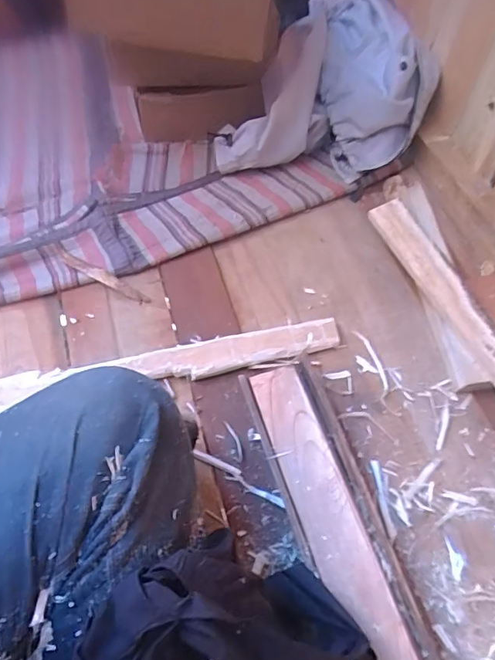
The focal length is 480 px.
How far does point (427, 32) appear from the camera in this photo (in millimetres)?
927

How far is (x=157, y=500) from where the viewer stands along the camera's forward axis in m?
0.346

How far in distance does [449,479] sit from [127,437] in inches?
16.06

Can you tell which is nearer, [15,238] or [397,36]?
[15,238]

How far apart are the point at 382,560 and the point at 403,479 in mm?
126

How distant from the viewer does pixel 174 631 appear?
0.294 meters

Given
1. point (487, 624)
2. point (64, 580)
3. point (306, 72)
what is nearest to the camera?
point (64, 580)

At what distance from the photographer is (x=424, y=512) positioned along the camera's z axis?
549 millimetres

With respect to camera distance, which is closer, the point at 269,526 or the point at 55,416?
the point at 55,416

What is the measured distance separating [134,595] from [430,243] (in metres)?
0.582

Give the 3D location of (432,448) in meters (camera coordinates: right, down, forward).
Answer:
(0.225, 0.146, 0.589)

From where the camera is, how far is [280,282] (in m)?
0.729

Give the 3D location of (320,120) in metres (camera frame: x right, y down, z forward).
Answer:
(0.121, -0.344, 0.820)

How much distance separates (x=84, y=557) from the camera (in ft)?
1.054

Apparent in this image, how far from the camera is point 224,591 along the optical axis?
13.26 inches

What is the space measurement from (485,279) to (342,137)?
1.119 feet

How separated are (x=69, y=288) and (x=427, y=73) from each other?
0.679 m

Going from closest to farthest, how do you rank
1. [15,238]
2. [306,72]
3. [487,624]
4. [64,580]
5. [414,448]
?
[64,580]
[487,624]
[414,448]
[15,238]
[306,72]

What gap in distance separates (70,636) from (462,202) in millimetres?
805

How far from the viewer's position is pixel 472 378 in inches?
24.03

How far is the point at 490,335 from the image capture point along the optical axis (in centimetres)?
61.5

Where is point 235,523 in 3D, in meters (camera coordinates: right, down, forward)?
(-0.014, 0.217, 0.530)
